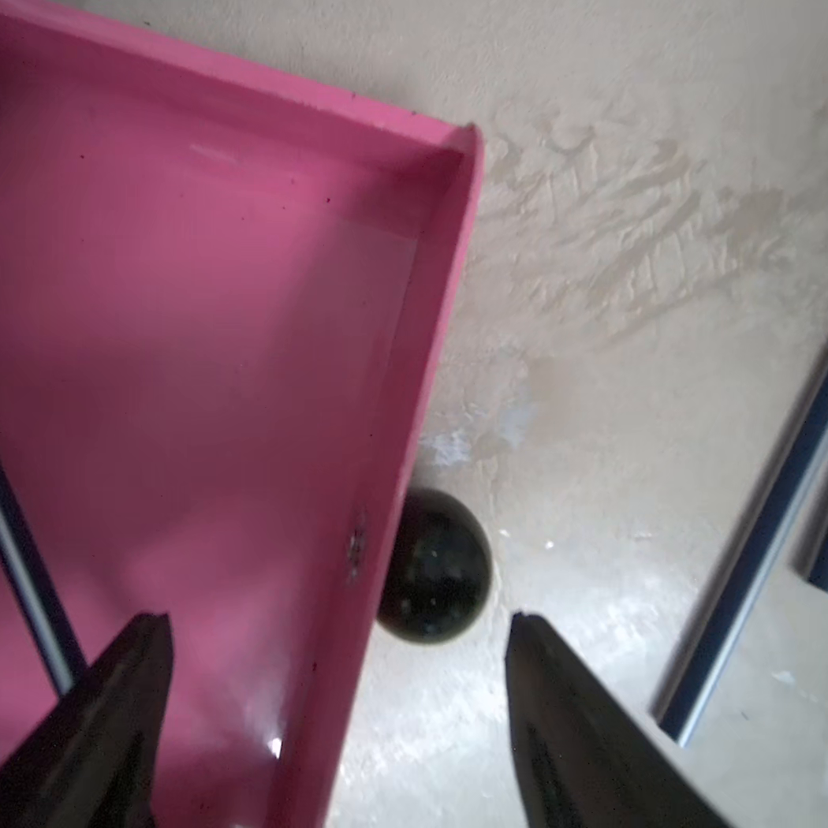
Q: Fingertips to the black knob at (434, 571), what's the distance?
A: around 1.0in
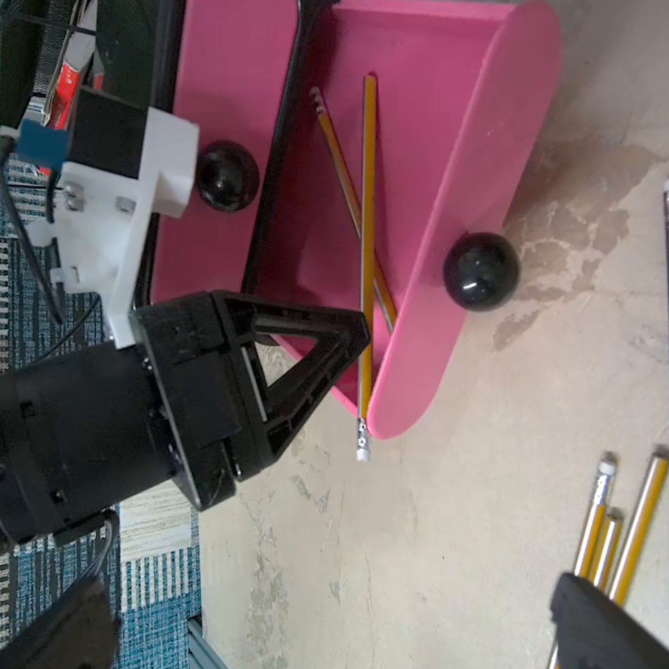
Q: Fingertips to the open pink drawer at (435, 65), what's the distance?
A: around 8.9in
